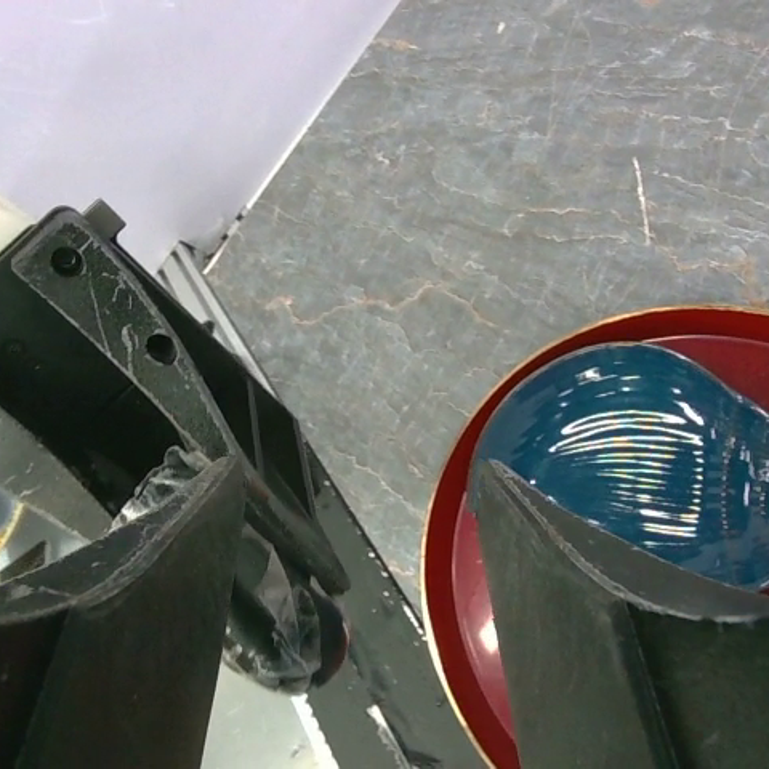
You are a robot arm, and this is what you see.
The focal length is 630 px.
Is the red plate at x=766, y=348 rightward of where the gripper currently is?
Yep.
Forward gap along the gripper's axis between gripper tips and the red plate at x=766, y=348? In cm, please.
Approximately 16.0 cm.
